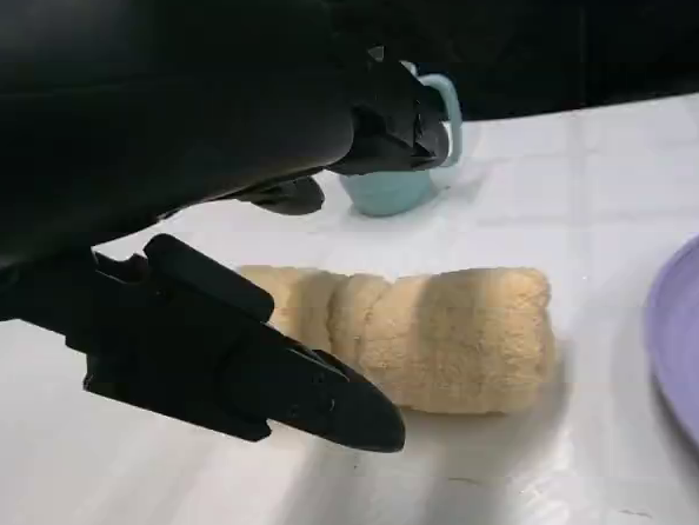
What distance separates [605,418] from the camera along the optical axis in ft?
0.61

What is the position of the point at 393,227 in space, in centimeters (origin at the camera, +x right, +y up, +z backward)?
(3.4, 2.7, -35.8)

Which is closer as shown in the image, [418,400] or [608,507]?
[608,507]

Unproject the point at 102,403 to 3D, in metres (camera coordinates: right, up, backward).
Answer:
(-0.158, -0.091, -0.297)

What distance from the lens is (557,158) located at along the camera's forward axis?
1.199 ft

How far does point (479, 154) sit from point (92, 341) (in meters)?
0.39

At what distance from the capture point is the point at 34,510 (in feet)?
0.80

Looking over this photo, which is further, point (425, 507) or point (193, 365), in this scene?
point (425, 507)

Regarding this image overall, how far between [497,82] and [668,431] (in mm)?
612

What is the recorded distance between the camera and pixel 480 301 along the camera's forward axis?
0.593ft

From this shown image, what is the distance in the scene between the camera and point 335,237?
0.37 meters

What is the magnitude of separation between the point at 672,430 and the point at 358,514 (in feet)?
0.42

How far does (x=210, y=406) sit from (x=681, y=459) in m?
0.17

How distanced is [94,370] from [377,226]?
0.983ft

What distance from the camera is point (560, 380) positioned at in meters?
0.21

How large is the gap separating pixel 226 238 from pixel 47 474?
0.23 meters

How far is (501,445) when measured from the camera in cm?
19.1

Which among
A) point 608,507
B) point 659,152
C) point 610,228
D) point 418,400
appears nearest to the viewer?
point 608,507

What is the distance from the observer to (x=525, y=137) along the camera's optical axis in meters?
0.41

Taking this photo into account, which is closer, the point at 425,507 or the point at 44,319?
the point at 44,319

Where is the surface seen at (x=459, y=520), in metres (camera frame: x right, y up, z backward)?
(0.042, -0.099, -0.172)

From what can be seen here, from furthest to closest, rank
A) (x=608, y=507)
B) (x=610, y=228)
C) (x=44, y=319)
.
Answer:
(x=610, y=228) → (x=608, y=507) → (x=44, y=319)

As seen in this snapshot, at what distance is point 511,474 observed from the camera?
0.591ft
